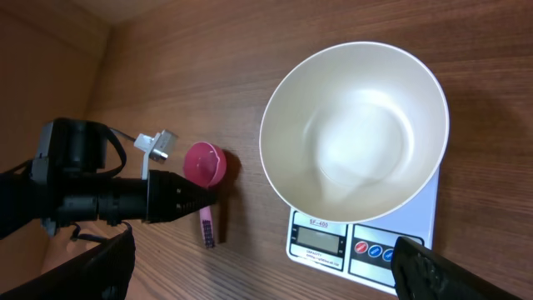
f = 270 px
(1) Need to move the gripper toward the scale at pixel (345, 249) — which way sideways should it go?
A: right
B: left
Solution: A
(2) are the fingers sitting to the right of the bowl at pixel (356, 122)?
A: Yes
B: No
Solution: B
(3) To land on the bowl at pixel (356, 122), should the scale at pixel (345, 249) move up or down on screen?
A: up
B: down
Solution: A
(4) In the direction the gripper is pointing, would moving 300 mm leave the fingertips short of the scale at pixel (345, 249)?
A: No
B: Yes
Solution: A
